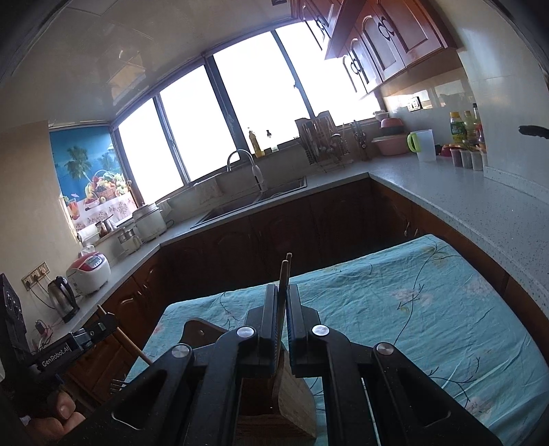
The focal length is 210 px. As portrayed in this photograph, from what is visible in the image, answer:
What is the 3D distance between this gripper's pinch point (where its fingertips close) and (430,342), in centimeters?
25.6

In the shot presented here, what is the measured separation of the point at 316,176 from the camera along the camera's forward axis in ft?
4.458

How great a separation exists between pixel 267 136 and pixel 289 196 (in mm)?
728

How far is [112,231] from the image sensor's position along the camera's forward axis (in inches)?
54.46

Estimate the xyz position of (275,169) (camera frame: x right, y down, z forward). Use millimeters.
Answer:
(-25, -493, 1545)

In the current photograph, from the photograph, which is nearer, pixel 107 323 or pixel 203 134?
pixel 107 323

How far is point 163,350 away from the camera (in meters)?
0.389

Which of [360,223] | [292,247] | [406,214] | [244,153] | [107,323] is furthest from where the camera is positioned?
[244,153]

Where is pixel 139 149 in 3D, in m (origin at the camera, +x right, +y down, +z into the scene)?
(-1.506, -0.927, 1.774)

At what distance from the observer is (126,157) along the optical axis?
1.797m

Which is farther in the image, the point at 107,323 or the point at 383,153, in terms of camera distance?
the point at 383,153

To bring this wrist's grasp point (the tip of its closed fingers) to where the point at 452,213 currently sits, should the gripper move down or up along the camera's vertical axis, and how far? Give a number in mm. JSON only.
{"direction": "up", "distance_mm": 89}

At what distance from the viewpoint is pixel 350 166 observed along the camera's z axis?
1.275 meters

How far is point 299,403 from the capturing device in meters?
0.156

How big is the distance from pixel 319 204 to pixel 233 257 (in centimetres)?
61.0

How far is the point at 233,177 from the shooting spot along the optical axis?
5.335 ft

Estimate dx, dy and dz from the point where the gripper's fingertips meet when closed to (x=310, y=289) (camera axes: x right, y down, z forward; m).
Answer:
(0.064, 0.078, 0.305)

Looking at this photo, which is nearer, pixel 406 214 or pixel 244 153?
pixel 406 214

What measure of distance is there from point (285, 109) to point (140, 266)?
1611mm

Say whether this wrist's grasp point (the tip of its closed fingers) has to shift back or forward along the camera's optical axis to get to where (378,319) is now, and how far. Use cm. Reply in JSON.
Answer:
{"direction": "forward", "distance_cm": 16.9}

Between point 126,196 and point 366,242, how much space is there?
7.464 feet

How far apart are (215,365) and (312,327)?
43 mm

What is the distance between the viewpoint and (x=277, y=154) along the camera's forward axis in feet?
4.969

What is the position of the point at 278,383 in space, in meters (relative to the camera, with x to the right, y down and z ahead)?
(-0.001, 0.115, 0.135)

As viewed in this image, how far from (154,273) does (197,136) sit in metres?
1.280

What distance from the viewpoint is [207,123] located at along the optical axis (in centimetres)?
166.0

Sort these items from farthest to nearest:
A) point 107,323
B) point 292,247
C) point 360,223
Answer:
point 292,247, point 360,223, point 107,323
